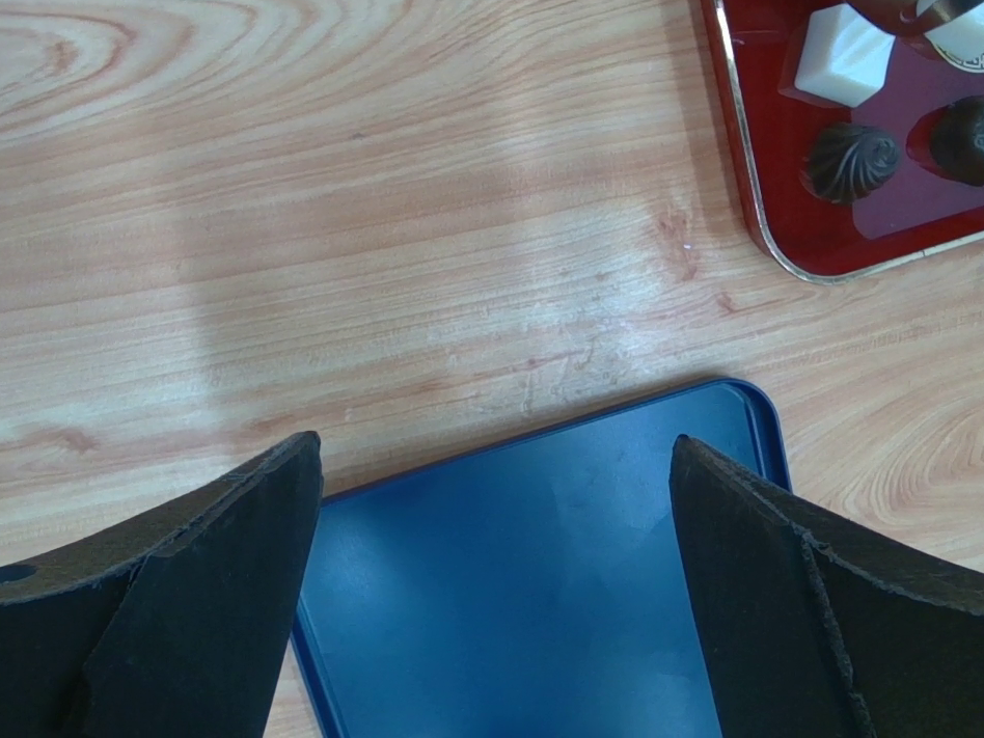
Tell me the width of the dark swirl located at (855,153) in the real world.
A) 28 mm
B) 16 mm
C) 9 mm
A)
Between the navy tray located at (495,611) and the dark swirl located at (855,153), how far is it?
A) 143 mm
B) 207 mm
B)
